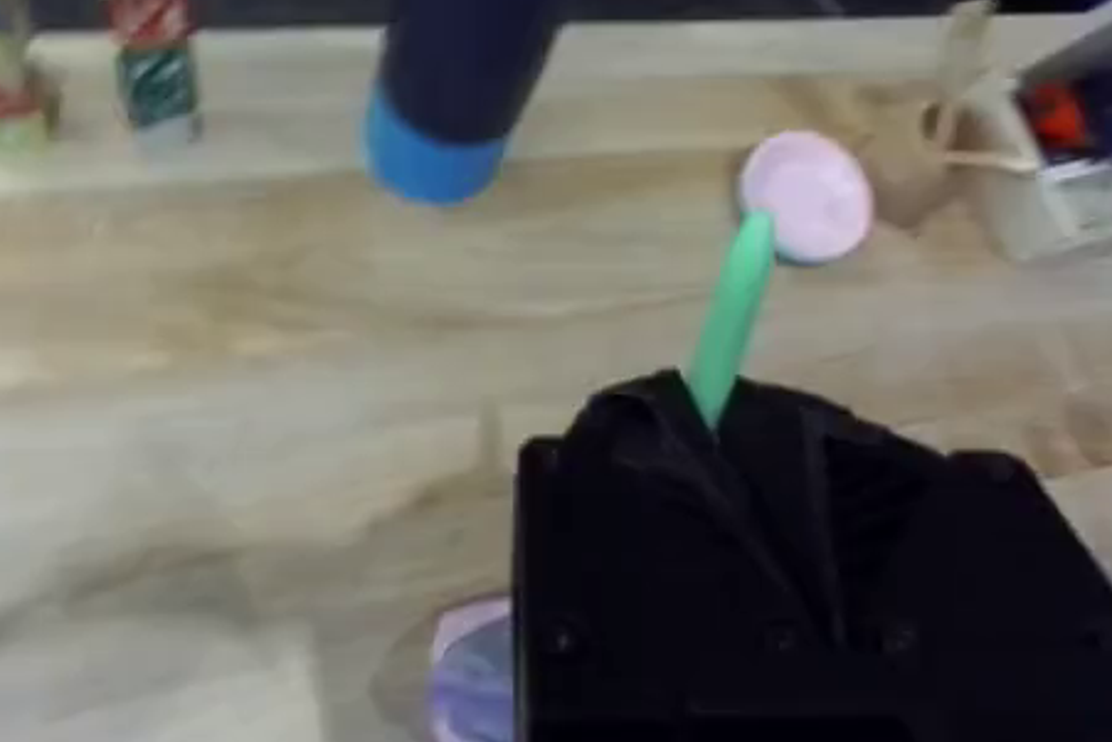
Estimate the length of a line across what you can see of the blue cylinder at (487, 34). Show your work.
Actual size ≈ 6.7 cm
Opposite edges: (395, 1), (546, 55)
Size in the image = √((546 − 395)² + (55 − 1)²) = 160 px
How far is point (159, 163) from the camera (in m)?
0.444
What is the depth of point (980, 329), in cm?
53.5
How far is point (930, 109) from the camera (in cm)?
50.9
